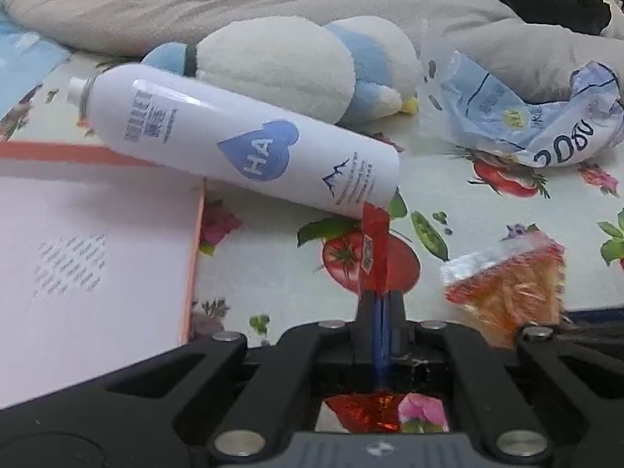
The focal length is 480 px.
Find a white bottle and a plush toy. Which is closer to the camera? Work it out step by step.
White bottle: at (147, 113), depth ≈ 26.1 cm
Plush toy: at (352, 70), depth ≈ 38.1 cm
Comparison: 26.1 < 38.1
Closer to the camera: white bottle
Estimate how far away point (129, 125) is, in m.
0.26
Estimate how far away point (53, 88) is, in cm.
41.3
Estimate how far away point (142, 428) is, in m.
0.06
